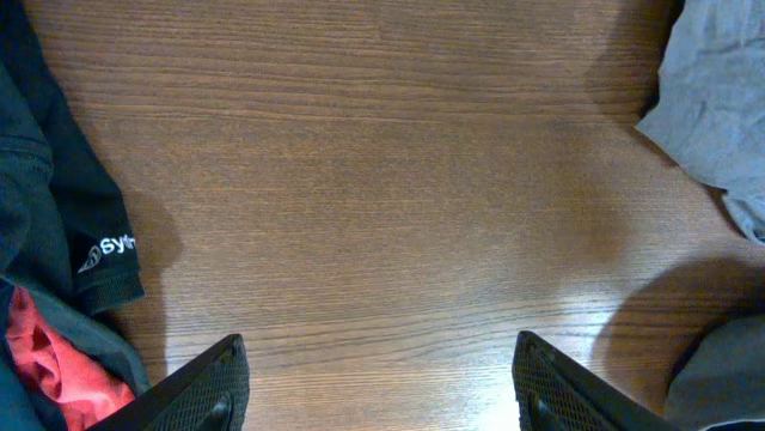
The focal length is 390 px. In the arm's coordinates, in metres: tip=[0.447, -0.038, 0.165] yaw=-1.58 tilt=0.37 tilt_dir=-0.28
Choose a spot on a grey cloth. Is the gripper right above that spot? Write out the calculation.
Grey cloth: pixel (705, 121)
Spot straight below the gripper: (355, 240)
Gap right in the picture ≈ 0.235 m
Gap up in the picture ≈ 0.082 m
Picture right, in the arm's axes = (cos(yaw), sin(yaw)) = (cos(-1.58), sin(-1.58)) = (-0.009, -1.000)
Picture up, in the arm's axes = (-sin(yaw), cos(yaw)) = (1.000, -0.009)
Move = gap right · picture right + gap up · picture up = 0.235 · (-0.009, -1.000) + 0.082 · (1.000, -0.009) = (0.080, -0.236) m
New position = tip + move = (0.447, -0.038) + (0.080, -0.236) = (0.527, -0.274) m
Distance to move = √(0.080² + (-0.236)²) = 0.249 m
Lined up (within 0.02 m)? 0.249 ≥ 0.02, so no
